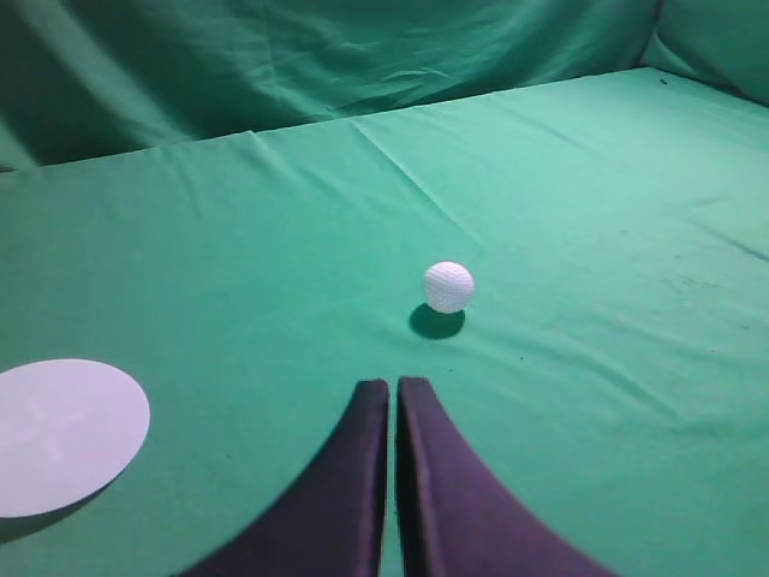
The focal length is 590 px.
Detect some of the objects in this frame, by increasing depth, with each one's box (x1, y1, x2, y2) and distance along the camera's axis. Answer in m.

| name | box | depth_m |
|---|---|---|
| white round plate | [0, 359, 150, 518] | 0.369 |
| white ball | [423, 262, 475, 314] | 0.446 |

